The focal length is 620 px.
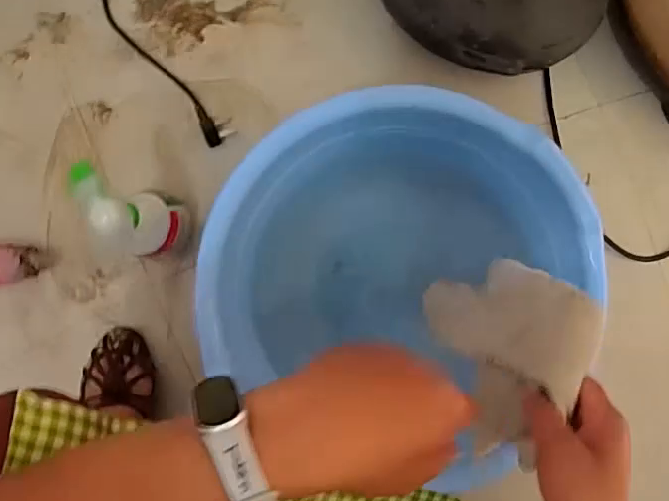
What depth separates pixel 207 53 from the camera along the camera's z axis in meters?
0.713

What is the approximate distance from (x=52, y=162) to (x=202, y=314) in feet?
1.090

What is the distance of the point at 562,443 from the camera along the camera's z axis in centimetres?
31.3

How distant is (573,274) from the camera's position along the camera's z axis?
0.580m

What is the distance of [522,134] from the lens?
0.531 meters

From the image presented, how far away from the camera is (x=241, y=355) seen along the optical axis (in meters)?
0.578

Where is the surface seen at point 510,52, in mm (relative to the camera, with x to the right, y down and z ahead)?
(214, -253, 714)

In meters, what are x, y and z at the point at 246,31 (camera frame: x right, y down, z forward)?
(-0.104, -0.272, 0.717)

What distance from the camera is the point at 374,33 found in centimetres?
72.3

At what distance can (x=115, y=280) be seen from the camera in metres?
0.707

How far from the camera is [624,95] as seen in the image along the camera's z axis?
73.3 centimetres

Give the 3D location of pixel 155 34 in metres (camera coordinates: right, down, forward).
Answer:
(-0.216, -0.276, 0.711)

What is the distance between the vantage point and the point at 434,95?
1.731 ft
